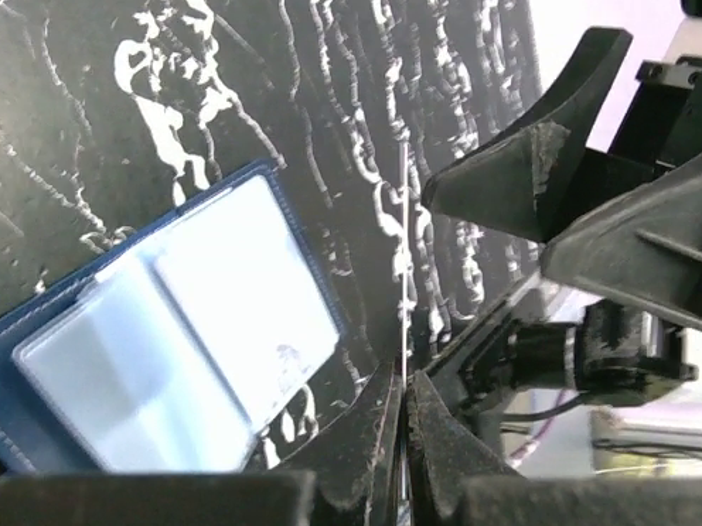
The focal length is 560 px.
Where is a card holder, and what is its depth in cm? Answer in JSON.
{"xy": [34, 417], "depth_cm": 16.9}
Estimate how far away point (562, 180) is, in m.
0.257
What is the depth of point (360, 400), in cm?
11.6
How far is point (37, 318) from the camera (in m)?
0.174
